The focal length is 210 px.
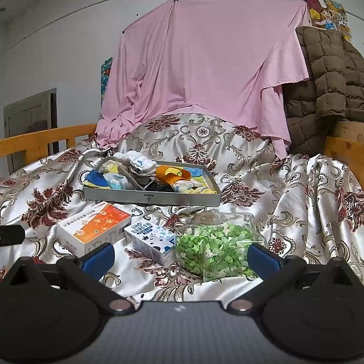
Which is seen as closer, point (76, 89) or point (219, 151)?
point (219, 151)

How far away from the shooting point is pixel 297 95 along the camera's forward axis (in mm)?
737

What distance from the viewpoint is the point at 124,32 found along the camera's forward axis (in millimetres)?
1111

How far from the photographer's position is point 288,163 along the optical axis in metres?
0.739

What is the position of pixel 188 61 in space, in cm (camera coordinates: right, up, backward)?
(3.8, 70.0, -106.8)

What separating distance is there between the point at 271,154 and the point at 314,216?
0.425 meters

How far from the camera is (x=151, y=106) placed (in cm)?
115.8

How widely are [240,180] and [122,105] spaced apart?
0.931 meters

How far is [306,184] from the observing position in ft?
1.576

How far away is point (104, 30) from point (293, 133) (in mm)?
1418

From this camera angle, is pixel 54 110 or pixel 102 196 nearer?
pixel 102 196

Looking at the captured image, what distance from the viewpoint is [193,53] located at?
41.61 inches

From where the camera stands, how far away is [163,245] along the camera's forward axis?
1.019 feet

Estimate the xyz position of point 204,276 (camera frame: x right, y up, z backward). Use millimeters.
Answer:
(30, -121, -248)

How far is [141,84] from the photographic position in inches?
46.06

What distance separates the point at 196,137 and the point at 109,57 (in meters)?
0.996

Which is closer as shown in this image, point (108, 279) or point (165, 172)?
point (108, 279)
